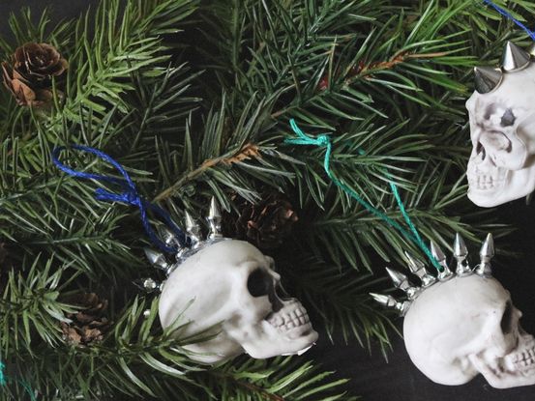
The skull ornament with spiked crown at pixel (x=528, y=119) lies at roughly 0.356 m from the camera.
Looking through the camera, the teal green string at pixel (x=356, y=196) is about 0.369 m away.
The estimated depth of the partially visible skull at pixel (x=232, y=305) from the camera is 0.350 m.
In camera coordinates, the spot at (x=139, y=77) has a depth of 0.357 m.
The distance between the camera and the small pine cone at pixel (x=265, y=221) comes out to 0.378 m.
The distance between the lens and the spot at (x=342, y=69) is 0.354 m.
